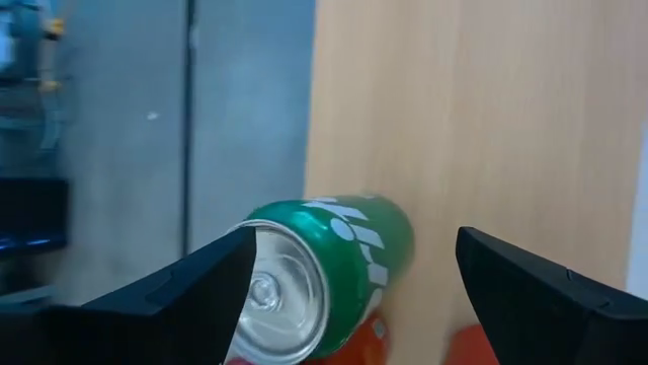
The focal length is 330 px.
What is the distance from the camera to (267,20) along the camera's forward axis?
148.5 cm

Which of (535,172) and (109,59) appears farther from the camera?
(109,59)

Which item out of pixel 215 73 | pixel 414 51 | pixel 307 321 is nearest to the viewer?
pixel 307 321

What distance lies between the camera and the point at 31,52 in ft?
7.647

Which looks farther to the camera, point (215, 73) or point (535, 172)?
point (215, 73)

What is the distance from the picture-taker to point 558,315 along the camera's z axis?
0.062 m

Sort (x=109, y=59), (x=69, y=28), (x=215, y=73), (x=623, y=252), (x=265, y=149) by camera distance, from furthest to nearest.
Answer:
(x=69, y=28)
(x=109, y=59)
(x=215, y=73)
(x=265, y=149)
(x=623, y=252)

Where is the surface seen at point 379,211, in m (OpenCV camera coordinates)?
(0.029, 0.014, 0.183)

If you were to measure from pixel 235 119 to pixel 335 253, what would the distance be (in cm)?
156.2

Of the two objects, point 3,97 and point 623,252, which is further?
point 3,97

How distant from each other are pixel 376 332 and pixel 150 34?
217.4 cm

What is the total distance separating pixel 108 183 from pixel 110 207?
0.155 m

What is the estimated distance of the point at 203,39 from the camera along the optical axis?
166.9cm

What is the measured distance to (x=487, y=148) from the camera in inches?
7.56

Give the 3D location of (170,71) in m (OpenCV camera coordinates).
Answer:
(-0.855, -0.625, 1.780)

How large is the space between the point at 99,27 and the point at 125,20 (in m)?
0.267

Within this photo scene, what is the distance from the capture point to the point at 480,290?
0.089 m

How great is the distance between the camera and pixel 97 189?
2.121m

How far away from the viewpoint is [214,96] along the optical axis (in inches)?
64.41

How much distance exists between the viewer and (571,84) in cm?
17.2

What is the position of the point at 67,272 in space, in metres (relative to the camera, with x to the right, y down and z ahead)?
(-1.863, 0.618, 2.326)

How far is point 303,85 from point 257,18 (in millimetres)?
423

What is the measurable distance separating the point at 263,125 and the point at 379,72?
1332 millimetres
